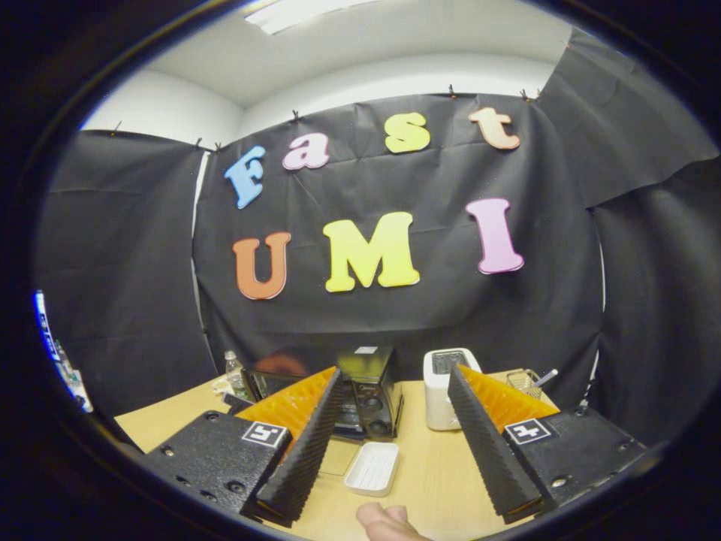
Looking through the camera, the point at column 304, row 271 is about 0.94 m away.
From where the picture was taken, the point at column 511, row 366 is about 0.71 m away.
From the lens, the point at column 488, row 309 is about 0.75 m away.
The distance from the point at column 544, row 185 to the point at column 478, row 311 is 0.64 m.
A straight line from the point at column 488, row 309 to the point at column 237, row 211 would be 1.15 m long.
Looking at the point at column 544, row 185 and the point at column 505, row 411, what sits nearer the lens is the point at column 505, row 411.
